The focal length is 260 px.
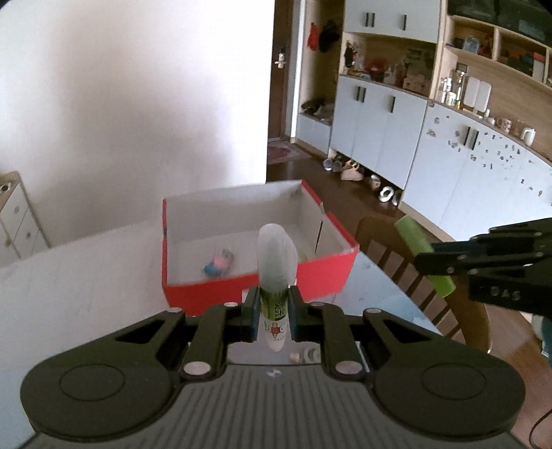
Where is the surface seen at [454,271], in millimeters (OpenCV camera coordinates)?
(134, 31, 155)

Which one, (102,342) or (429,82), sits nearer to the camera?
(102,342)

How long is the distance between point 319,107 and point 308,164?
0.700 meters

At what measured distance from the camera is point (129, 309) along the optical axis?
1.232 ft

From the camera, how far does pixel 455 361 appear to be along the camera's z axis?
5.0 centimetres

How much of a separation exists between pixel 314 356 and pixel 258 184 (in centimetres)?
32.3

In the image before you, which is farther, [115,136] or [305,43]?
[305,43]

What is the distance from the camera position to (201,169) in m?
1.249

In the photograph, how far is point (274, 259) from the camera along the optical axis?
0.131 metres

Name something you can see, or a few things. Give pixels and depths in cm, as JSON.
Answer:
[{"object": "glue stick", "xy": [276, 272], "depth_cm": 13.4}]

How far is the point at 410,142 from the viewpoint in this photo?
5.729 feet

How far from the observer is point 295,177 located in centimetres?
242.8

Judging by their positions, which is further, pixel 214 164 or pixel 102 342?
pixel 214 164

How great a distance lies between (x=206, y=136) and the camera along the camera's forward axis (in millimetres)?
1157

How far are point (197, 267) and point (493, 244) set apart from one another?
44.9cm

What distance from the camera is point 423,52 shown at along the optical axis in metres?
1.572

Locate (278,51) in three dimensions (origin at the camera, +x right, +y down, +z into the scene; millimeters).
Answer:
(63, -2046, 2457)

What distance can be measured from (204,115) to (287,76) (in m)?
2.104
